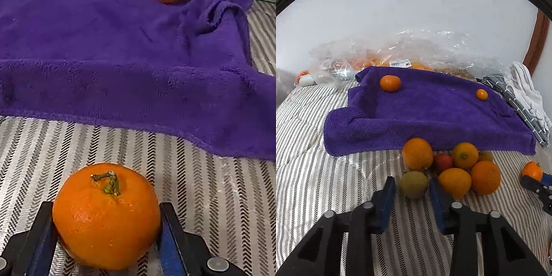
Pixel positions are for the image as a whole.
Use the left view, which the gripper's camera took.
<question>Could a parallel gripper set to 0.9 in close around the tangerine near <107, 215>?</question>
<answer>Nope.</answer>
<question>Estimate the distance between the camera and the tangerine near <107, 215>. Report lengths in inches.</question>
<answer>3.7 in.</answer>
